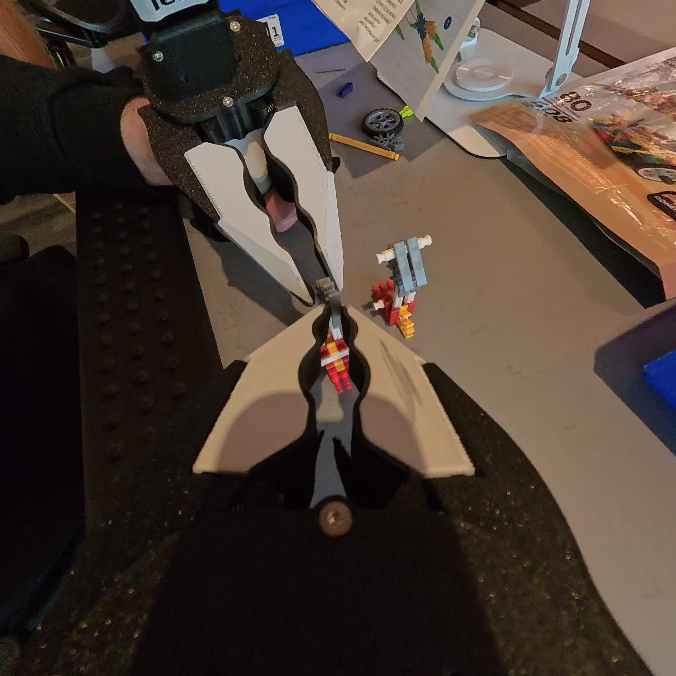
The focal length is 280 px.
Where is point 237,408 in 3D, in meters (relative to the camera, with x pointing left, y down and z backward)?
(0.028, 0.020, -0.078)

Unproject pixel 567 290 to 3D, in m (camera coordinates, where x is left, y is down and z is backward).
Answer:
(-0.174, -0.036, -0.215)

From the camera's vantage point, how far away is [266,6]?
35.6cm

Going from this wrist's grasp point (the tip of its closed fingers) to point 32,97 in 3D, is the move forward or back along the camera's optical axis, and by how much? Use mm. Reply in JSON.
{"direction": "forward", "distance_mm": 79}

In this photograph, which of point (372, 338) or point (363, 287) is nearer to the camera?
point (372, 338)

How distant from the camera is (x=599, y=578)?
0.147 metres

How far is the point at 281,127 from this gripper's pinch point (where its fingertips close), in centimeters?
10.3

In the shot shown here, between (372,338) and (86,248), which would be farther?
(86,248)

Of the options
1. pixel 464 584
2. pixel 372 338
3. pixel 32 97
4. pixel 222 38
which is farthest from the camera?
pixel 32 97

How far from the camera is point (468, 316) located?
0.216m

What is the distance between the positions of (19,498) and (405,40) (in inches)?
19.35

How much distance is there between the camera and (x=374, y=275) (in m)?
0.241

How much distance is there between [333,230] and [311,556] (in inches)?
5.67

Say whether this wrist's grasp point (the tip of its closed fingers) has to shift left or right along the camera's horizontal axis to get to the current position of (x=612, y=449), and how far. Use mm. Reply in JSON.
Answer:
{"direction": "right", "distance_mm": 164}

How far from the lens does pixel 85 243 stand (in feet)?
0.877

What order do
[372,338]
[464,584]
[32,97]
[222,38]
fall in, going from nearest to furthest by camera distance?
[464,584] < [372,338] < [222,38] < [32,97]

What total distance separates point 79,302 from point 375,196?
280 mm

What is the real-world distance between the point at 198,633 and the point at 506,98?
1.500ft

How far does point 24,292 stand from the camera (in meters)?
0.262

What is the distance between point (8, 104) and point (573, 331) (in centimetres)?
47.7

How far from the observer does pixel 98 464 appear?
18.1 cm

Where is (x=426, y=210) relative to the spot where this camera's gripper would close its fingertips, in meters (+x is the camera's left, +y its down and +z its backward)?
(-0.082, -0.105, -0.112)

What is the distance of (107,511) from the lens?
0.169 meters

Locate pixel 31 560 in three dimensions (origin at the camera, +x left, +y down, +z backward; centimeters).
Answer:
(25.4, 18.4, -23.5)

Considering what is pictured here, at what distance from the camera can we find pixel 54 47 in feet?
1.358

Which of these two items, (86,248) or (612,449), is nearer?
(612,449)

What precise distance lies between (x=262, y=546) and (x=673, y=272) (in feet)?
0.929
